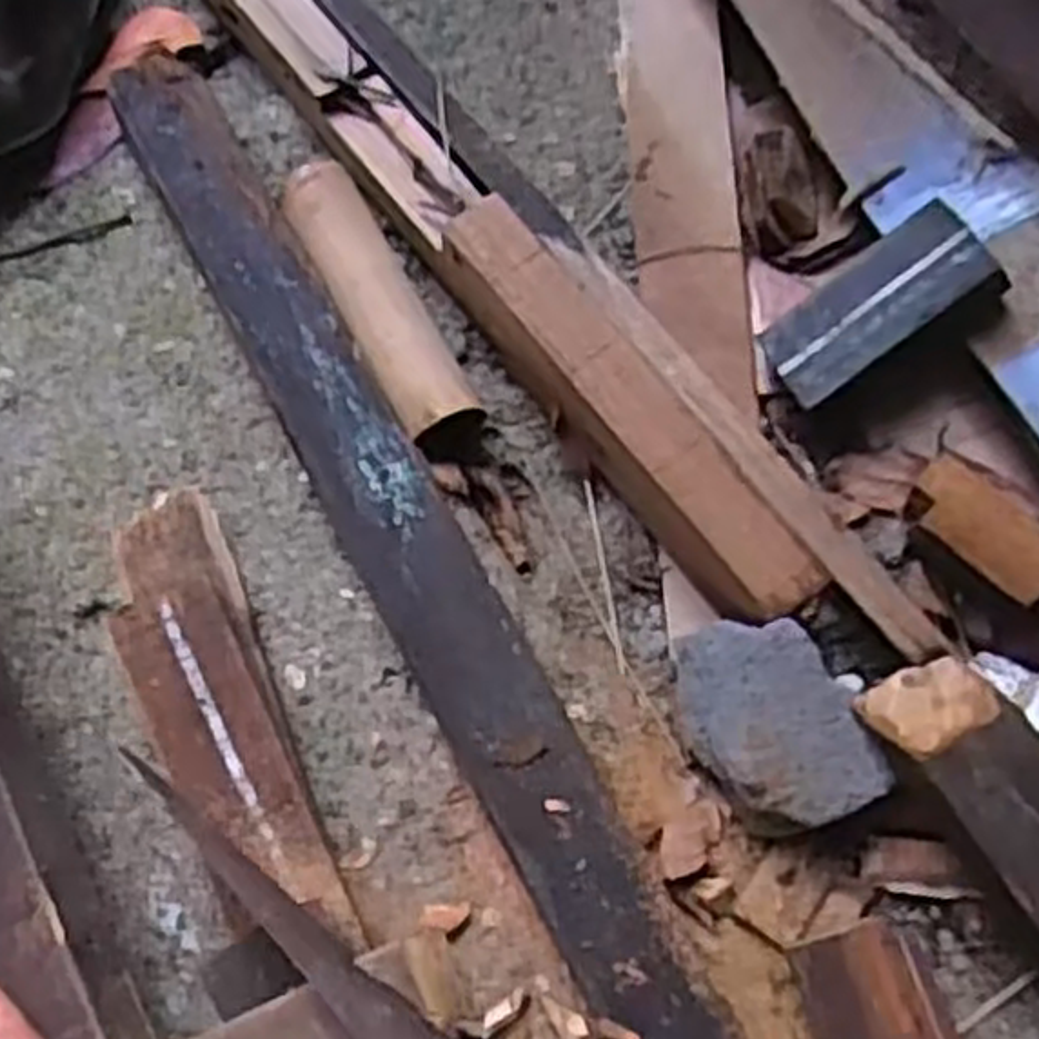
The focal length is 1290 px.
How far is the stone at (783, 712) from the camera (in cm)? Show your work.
Endpoints: (722, 619), (822, 827)
True size ≈ 12.0 cm
Size in pixels = √((822 - 722)² + (827 - 619)²) = 231 px
Depth = focal length · true size / size in pixels = 1290 · 12.0 / 231 = 67.0 cm
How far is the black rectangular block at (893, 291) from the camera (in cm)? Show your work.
Endpoints: (771, 378), (972, 231)
True size ≈ 13.4 cm
Size in pixels = √((972 - 771)² + (378 - 231)²) = 249 px
Depth = focal length · true size / size in pixels = 1290 · 13.4 / 249 = 69.4 cm
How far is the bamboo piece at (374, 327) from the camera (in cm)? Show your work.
Endpoints: (299, 167), (467, 459)
True size ≈ 20.0 cm
Size in pixels = √((467 - 299)² + (459 - 167)²) = 337 px
Depth = focal length · true size / size in pixels = 1290 · 20.0 / 337 = 76.6 cm
